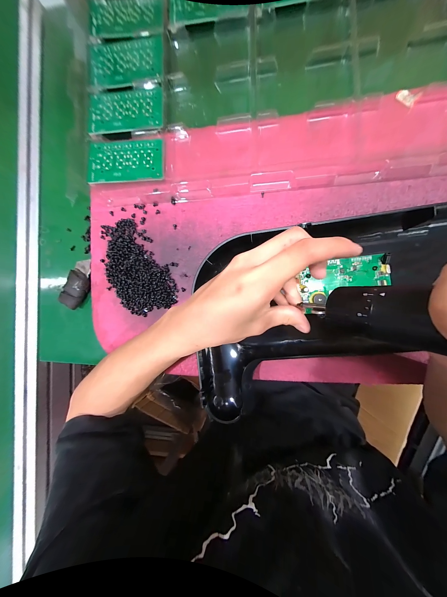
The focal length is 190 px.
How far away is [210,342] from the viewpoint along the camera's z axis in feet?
0.537

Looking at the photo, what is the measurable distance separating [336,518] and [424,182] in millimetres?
382

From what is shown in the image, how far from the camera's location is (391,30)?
23.1 cm

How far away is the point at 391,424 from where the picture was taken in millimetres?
480

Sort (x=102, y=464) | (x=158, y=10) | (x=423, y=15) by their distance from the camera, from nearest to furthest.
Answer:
(x=102, y=464)
(x=423, y=15)
(x=158, y=10)

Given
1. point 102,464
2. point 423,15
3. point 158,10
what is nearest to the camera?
point 102,464

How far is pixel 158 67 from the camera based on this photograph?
0.858 ft

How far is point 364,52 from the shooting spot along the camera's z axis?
22.8cm

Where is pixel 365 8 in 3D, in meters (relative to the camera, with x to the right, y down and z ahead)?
(0.172, -0.353, 0.232)

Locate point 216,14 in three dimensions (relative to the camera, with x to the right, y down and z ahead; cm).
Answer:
(-1.0, -37.7, 25.4)

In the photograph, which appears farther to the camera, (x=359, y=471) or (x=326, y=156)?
(x=359, y=471)

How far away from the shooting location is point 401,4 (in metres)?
0.227

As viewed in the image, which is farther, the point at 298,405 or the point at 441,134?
the point at 298,405

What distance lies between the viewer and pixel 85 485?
0.190 metres

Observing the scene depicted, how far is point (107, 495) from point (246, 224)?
13.30 inches

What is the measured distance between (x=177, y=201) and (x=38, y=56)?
340 mm

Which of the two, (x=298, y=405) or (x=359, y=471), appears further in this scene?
(x=298, y=405)

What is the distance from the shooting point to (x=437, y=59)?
22.1 centimetres

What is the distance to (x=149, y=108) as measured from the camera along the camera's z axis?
0.258 metres

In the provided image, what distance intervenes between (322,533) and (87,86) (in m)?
0.609

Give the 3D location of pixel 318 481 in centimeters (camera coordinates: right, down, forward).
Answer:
(12.1, 23.3, 24.3)

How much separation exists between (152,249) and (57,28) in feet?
1.320

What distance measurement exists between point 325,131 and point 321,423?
469mm
